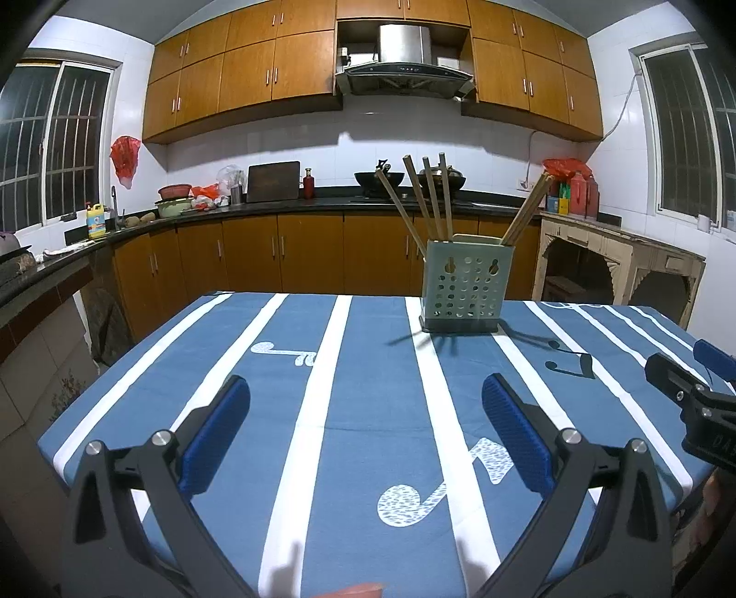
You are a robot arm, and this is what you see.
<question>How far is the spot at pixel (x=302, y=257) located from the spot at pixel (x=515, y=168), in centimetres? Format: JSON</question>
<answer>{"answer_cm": 174.6}</answer>
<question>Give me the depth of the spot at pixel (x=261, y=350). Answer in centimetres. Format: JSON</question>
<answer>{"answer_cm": 37.5}</answer>
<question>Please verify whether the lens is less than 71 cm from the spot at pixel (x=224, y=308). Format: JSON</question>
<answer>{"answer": true}</answer>
